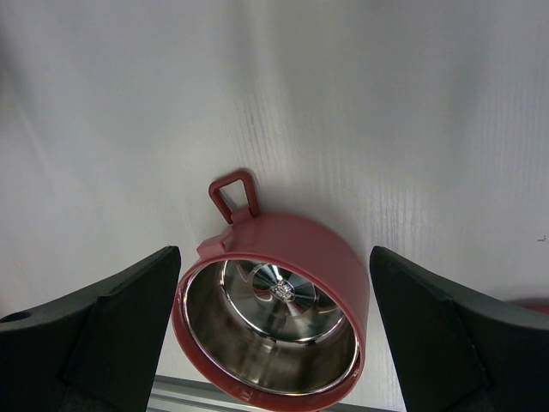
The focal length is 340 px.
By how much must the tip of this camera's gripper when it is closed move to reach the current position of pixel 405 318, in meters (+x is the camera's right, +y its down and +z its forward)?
(0.044, 0.017, -0.039)

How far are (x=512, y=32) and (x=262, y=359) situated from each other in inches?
11.24

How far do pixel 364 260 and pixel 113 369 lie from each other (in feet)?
0.674

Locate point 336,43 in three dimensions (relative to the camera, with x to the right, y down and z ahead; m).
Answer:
(0.036, -0.102, 0.206)

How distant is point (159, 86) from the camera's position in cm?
25.2

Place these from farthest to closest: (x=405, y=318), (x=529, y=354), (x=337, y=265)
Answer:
(x=337, y=265)
(x=405, y=318)
(x=529, y=354)

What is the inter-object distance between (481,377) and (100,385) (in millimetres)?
89

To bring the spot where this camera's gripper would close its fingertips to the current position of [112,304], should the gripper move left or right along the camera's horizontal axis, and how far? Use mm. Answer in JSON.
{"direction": "left", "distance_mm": 43}

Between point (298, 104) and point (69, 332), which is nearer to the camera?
point (69, 332)

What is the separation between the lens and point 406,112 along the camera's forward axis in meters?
0.211

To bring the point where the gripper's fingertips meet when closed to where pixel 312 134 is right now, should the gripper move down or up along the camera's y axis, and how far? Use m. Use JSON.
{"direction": "up", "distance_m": 0.072}

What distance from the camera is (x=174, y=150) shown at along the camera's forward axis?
10.68 inches

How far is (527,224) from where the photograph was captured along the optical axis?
0.217m

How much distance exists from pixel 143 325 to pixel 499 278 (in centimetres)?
23.9

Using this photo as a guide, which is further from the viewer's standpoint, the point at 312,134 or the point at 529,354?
the point at 312,134

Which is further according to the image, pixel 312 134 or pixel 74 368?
pixel 312 134

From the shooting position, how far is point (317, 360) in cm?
27.3

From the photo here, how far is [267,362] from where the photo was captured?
0.934 ft

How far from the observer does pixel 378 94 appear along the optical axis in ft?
0.692

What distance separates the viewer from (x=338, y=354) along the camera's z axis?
0.259 meters

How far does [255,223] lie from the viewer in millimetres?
252

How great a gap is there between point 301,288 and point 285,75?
0.167 meters

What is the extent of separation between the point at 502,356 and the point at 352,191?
18.4 cm

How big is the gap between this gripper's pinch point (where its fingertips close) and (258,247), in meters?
0.068

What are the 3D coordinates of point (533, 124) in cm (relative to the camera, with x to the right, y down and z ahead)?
(14.9, -5.0, 19.3)

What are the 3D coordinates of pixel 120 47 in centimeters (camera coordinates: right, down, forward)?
(-11.7, -12.1, 24.8)

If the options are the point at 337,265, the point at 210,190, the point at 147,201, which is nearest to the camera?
the point at 337,265
